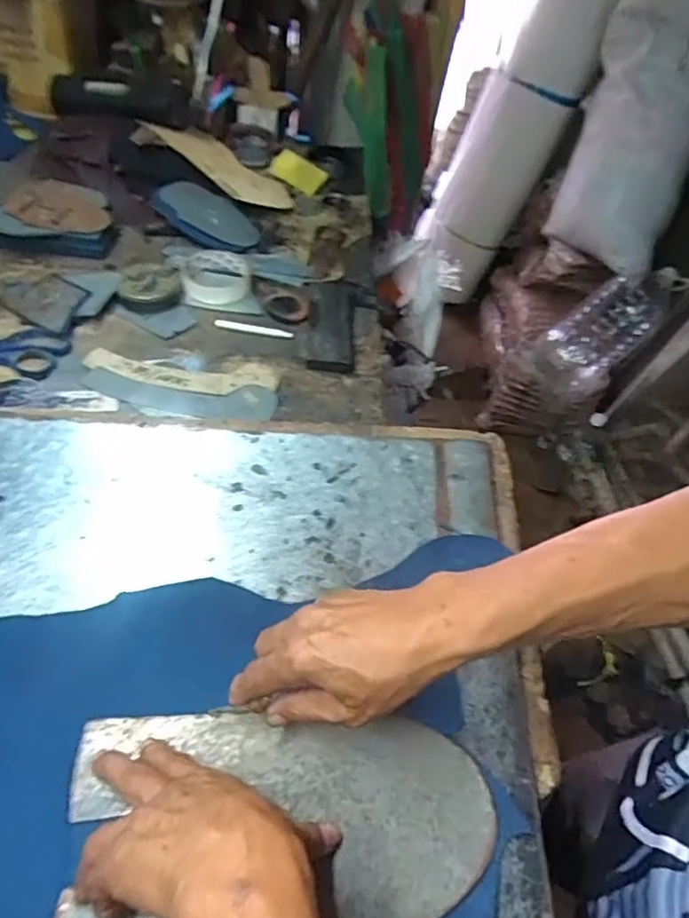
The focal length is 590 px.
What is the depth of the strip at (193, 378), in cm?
65.4
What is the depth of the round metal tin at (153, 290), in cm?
71.9
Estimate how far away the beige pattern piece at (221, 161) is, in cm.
92.1
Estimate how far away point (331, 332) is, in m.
0.712
